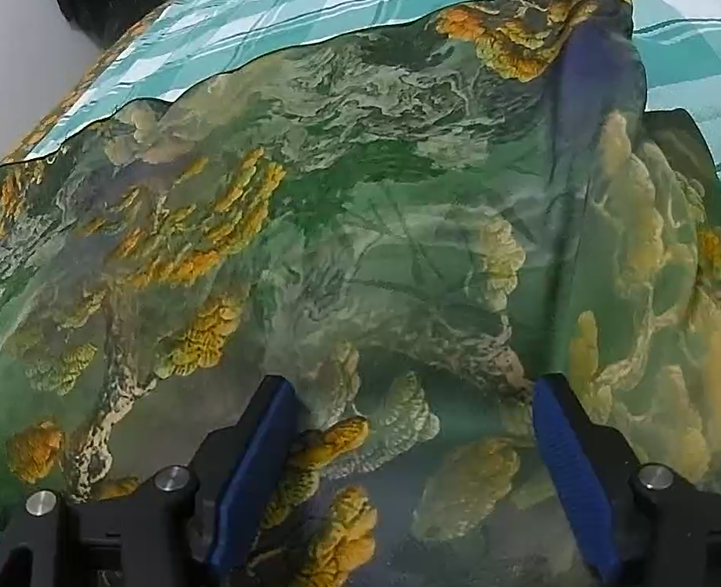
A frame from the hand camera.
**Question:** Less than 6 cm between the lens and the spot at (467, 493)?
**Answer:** nope

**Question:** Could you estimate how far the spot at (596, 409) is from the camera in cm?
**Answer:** ~10.1 cm

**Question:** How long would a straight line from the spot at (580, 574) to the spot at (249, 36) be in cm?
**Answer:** ~58.7 cm

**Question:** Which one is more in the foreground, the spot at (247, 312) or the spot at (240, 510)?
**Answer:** the spot at (240, 510)

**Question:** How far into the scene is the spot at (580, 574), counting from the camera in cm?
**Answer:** ~7.9 cm

